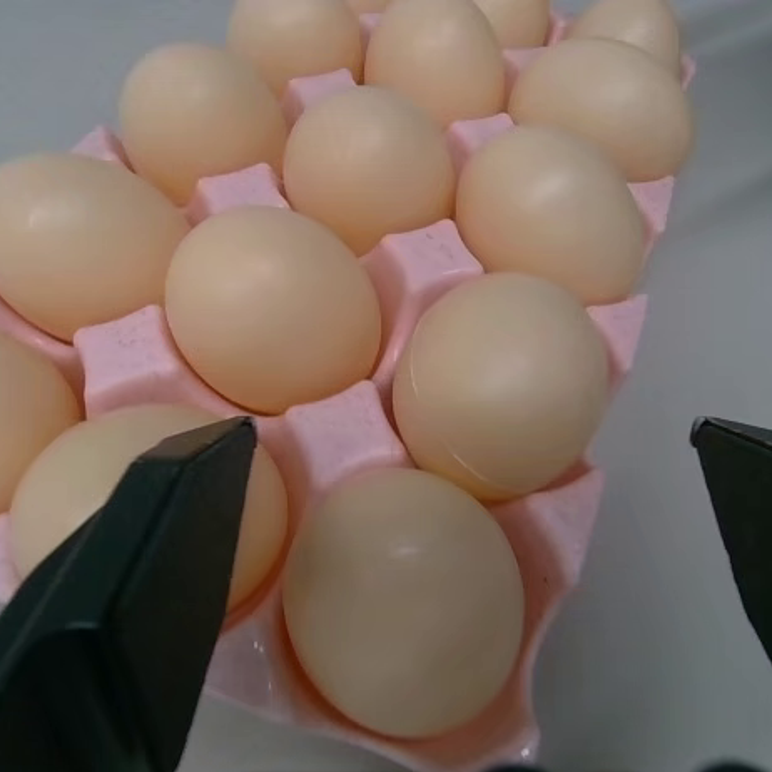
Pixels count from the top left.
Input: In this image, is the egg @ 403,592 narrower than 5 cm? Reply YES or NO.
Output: YES
